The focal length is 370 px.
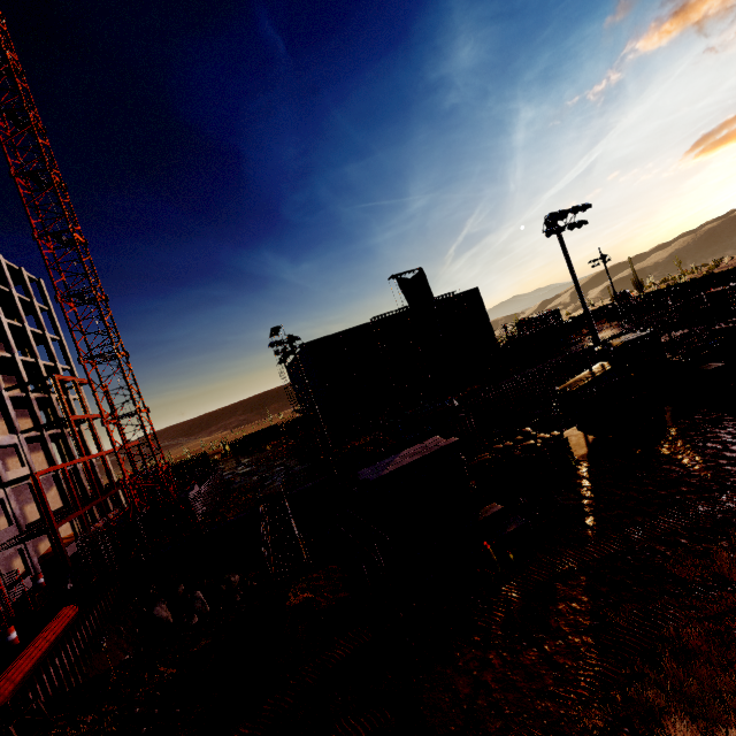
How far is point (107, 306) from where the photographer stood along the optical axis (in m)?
30.9

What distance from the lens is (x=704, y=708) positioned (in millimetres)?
5824

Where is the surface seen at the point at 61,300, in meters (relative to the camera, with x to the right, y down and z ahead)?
(-23.37, -5.13, 28.06)

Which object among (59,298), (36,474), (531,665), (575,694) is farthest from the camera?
(59,298)

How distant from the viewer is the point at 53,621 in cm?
1736

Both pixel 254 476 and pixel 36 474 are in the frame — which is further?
pixel 254 476

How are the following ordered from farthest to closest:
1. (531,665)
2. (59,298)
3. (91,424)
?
(91,424), (59,298), (531,665)

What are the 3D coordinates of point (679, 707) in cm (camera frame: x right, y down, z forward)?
(498, 544, 589)

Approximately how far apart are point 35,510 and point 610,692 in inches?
1956

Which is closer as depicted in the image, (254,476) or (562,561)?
(562,561)

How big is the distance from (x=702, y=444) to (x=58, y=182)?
1784 inches

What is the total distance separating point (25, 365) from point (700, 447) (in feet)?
182

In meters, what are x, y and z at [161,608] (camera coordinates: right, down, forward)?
(-11.98, 13.98, 21.36)

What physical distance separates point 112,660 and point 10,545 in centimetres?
1339

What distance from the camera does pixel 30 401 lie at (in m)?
35.8

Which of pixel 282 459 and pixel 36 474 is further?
pixel 282 459

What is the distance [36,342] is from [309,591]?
2023 inches

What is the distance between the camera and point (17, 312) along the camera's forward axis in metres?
39.4

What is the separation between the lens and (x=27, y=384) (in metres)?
32.8

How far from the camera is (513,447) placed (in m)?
16.8

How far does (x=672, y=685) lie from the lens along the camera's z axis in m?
6.40

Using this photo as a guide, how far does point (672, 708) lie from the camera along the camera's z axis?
230 inches

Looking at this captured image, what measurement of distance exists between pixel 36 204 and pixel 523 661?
1676 inches
